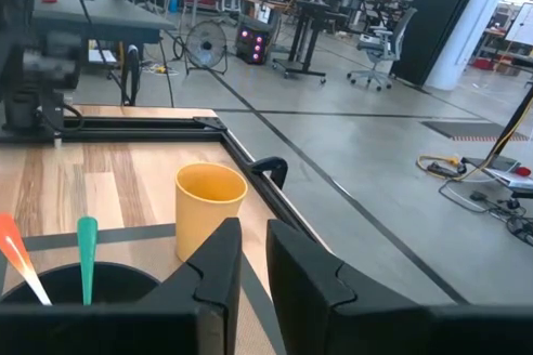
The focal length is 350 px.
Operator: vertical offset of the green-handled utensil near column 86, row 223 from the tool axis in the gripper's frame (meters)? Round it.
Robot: down 0.09
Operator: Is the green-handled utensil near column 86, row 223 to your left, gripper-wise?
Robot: yes
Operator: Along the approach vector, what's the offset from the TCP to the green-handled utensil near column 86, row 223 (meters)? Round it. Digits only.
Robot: 0.17
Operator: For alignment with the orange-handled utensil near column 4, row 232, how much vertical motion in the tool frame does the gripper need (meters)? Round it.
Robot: down 0.09
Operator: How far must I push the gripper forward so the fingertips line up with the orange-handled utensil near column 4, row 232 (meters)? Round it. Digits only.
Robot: 0.15
